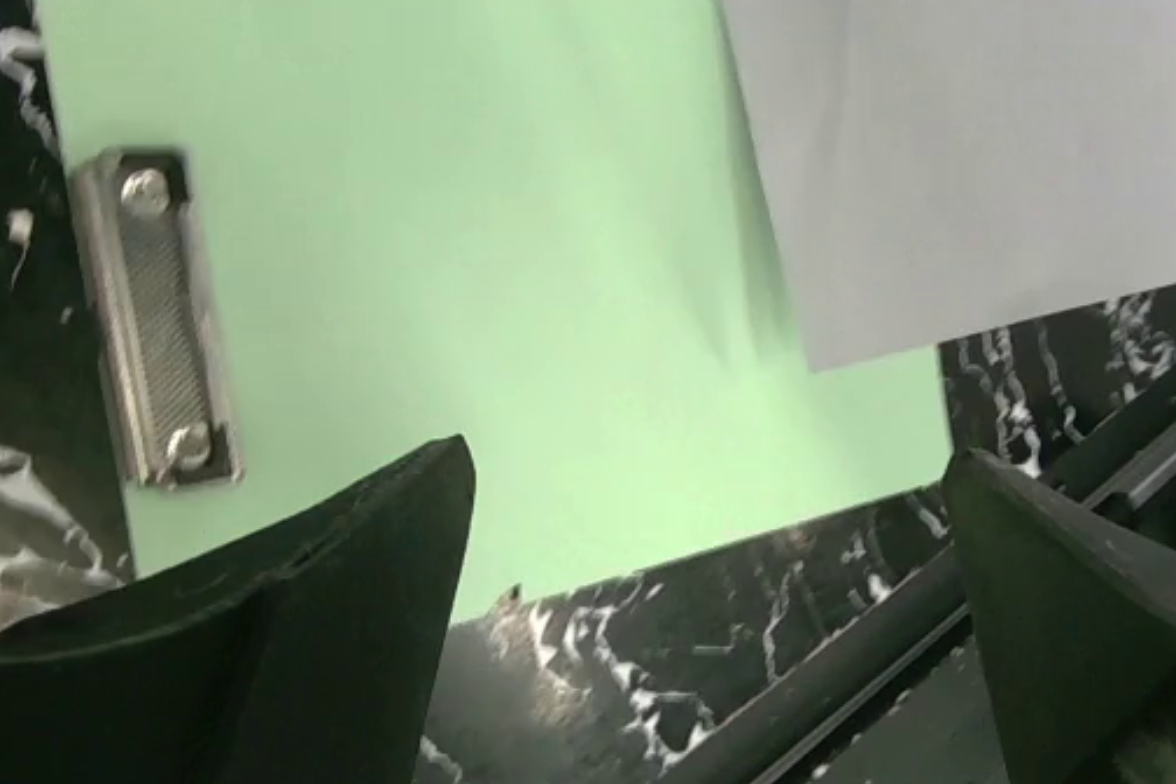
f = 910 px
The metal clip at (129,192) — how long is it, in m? ~0.096m.
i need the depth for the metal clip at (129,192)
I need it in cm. ~25.2cm.
